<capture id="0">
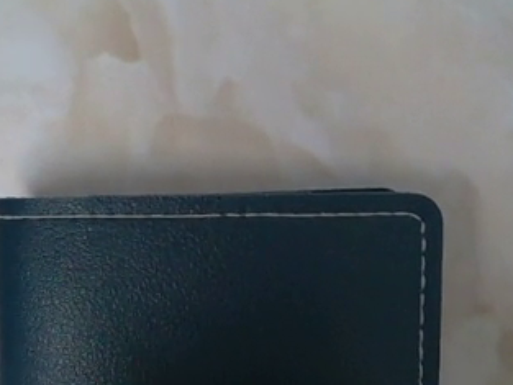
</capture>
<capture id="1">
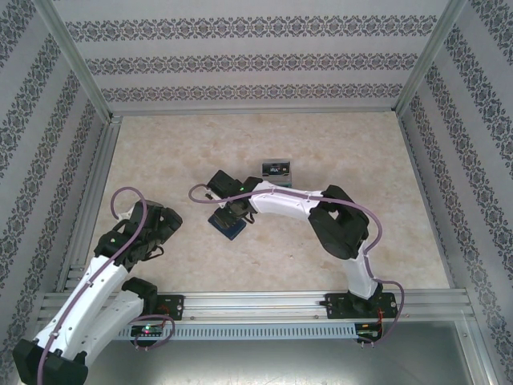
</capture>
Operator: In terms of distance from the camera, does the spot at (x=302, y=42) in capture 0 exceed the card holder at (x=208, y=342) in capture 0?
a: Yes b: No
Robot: a
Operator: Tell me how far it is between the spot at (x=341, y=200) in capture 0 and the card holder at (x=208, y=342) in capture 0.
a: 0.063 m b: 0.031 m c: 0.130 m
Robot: b
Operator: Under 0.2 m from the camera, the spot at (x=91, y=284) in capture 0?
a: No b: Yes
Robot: b
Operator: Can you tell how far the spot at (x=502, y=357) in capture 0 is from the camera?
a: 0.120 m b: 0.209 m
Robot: a
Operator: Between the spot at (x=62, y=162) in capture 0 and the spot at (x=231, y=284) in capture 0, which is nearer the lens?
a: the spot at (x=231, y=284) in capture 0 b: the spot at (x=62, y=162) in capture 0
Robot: a
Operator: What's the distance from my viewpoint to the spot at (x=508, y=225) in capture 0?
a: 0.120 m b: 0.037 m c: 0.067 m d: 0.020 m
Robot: a
